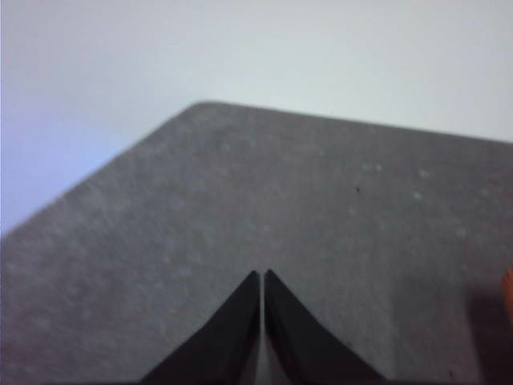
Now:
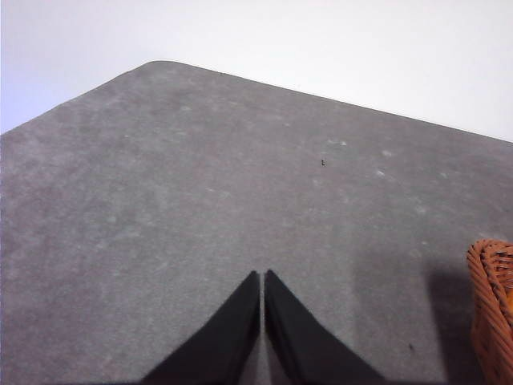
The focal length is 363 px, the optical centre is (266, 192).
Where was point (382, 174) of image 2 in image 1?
[420, 197]
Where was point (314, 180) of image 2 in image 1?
[350, 208]
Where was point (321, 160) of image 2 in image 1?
[357, 187]
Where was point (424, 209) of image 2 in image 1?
[464, 231]
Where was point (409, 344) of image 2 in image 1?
[449, 370]
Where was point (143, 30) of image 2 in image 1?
[184, 76]
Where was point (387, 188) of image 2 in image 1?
[425, 210]
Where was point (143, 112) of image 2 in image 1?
[188, 155]
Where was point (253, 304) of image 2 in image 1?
on the gripper
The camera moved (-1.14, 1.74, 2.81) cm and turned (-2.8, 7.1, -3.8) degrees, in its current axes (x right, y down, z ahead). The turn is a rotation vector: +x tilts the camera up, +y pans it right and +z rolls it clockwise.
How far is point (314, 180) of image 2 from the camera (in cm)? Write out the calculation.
Same point in image 1: (350, 208)
Lens distortion: small
With the camera's turn undone = (350, 208) rotated by (2.8, -7.1, 3.8) degrees = (303, 194)
Disparity in y = 194 - 180 = 14 px
Pixels from centre = 194 - 192 = 2 px
Depth = (focal length × move down - pixels from centre × move ahead) / disparity = (363 × 1.74 - 2 × 2.81) / 14 = (631.62 - 5.62) / 14 = 626 / 14 = 44.7 cm
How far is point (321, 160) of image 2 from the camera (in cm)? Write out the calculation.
Same point in image 1: (357, 187)
Lens distortion: small
With the camera's turn undone = (357, 187) rotated by (2.8, -7.1, 3.8) degrees = (311, 174)
Disparity in y = 174 - 160 = 14 px
Pixels from centre = 174 - 192 = -18 px
Depth = (focal length × move down - pixels from centre × move ahead) / disparity = (363 × 1.74 - (-18) × 2.81) / 14 = (631.62 - (-50.58)) / 14 = 682.2 / 14 = 48.7 cm
